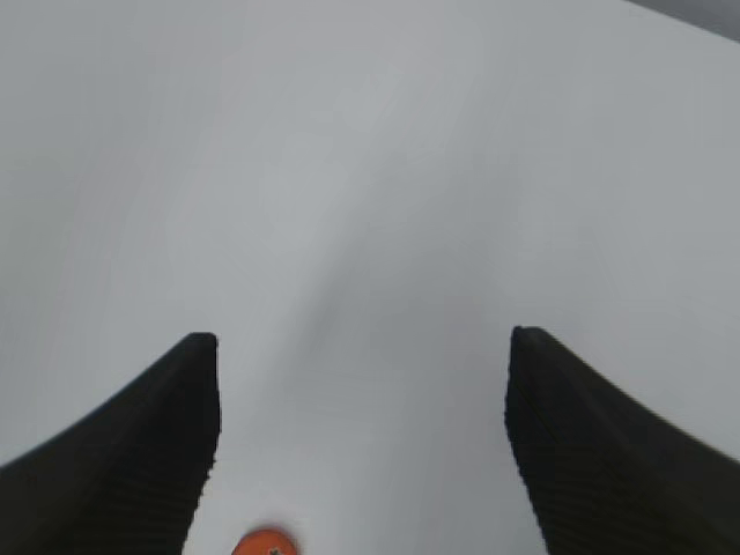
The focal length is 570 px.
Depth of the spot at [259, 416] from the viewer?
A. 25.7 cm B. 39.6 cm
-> A
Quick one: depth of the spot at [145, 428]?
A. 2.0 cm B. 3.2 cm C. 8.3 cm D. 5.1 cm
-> C
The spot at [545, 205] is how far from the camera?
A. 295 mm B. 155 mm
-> A
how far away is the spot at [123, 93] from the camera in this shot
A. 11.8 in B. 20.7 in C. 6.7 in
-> A
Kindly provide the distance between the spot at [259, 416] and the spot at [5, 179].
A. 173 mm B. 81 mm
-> A
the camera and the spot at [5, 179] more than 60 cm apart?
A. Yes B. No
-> B
